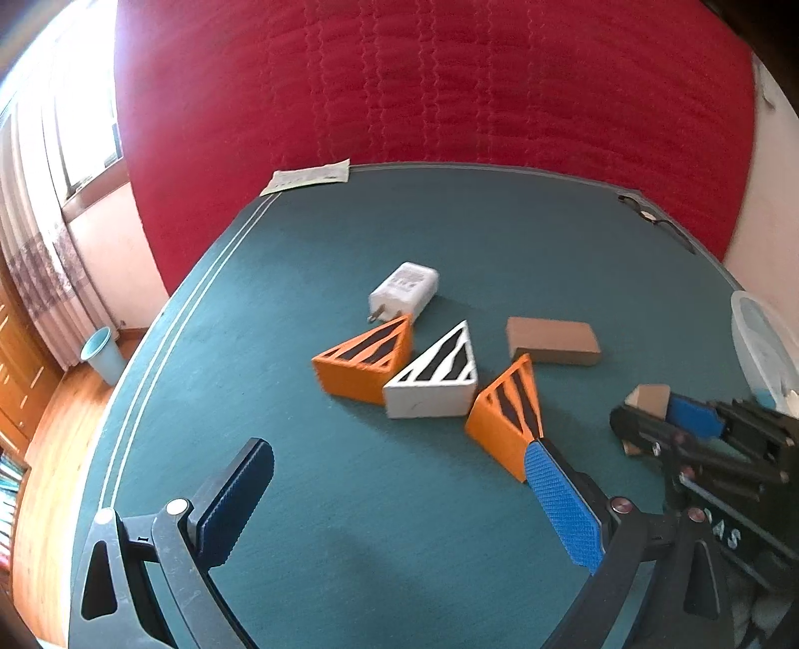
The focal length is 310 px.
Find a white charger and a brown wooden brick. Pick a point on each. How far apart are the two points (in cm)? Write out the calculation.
White charger: at (404, 292), depth ≈ 18.9 cm
Brown wooden brick: at (552, 342), depth ≈ 16.9 cm
Offset in the image plane ≈ 9.3 cm
Depth offset = 18.9 - 16.9 = 2.0 cm
Distance = √(offset in the image plane² + depth offset²) = √(9.3² + 2.0²) = 9.5 cm
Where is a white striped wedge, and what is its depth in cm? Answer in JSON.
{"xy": [431, 379], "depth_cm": 13.5}
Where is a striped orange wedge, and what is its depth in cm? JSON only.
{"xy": [507, 425], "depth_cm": 12.0}
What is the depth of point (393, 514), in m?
0.123
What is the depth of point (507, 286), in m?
0.227
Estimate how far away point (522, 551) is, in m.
0.107
